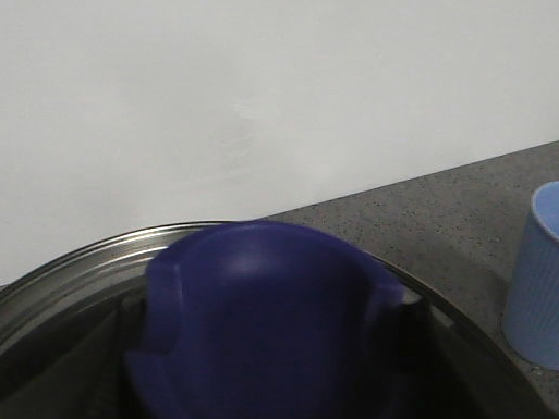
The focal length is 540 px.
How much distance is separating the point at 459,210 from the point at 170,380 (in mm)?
435

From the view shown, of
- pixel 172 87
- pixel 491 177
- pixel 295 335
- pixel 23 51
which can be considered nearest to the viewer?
pixel 295 335

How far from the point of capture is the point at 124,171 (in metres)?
0.361

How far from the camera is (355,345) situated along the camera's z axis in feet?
0.358

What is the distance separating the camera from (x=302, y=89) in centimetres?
39.5

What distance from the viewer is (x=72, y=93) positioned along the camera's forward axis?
31.4 centimetres

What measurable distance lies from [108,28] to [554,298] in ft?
0.976

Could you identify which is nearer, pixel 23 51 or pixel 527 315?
pixel 23 51

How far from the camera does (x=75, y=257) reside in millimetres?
173

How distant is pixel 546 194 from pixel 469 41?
17.1 cm

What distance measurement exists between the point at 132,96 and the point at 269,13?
0.343ft

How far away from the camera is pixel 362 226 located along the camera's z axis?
0.464 m

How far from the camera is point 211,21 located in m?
0.333

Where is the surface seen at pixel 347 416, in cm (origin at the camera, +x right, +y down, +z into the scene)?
(1.2, 3.7, 9.9)

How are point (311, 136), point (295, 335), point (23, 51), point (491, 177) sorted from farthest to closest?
point (491, 177) → point (311, 136) → point (23, 51) → point (295, 335)

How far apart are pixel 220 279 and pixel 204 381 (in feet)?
0.073

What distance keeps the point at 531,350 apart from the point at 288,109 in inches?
9.08

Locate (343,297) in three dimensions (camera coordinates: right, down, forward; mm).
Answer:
(14, 19, 115)

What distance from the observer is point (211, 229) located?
0.121 m

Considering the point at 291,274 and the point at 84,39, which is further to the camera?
the point at 84,39

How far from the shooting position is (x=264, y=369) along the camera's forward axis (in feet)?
0.349

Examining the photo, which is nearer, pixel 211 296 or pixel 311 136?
pixel 211 296

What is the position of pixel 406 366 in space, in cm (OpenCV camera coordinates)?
(2.2, 2.6, 9.3)
